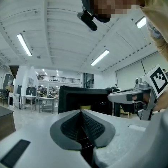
Input: What's the range from the camera to the point at x=130, y=76?
Output: ~234.5 cm
Input: Is the point at x=116, y=82 in excess of 100 cm from the lens?
Output: Yes
Input: Find the depth of the point at x=93, y=91.
Output: ~32.0 cm
